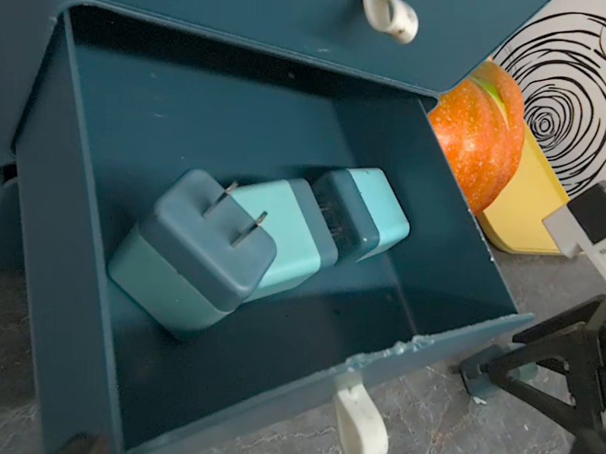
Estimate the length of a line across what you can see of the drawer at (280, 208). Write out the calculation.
Real size ≈ 19.1 cm
Edge pixels: (23, 244), (456, 185)
Size in pixels = sqrt((456 - 23)^2 + (244 - 185)^2) = 437 px
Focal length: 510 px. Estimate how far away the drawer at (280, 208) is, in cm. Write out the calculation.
Distance from the camera = focal length * real size / size in pixels = 510 * 19.1 / 437 = 22.3 cm
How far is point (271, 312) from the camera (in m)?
0.22
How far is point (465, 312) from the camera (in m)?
0.25
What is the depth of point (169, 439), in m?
0.10
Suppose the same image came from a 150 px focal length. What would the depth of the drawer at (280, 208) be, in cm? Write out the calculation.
Distance from the camera = focal length * real size / size in pixels = 150 * 19.1 / 437 = 6.6 cm
